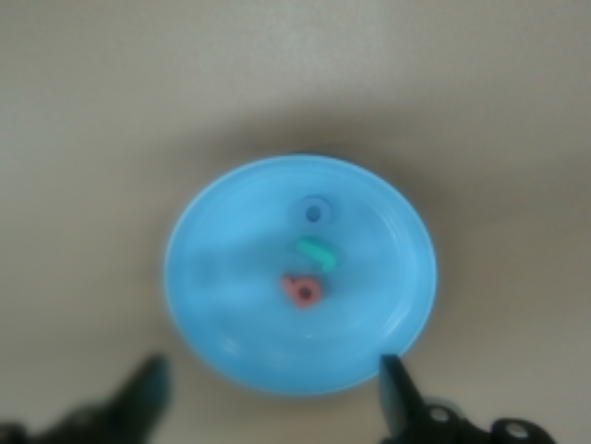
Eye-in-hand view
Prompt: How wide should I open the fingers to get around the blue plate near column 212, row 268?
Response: About 19.4cm.

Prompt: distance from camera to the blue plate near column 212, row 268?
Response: Around 27.3cm.

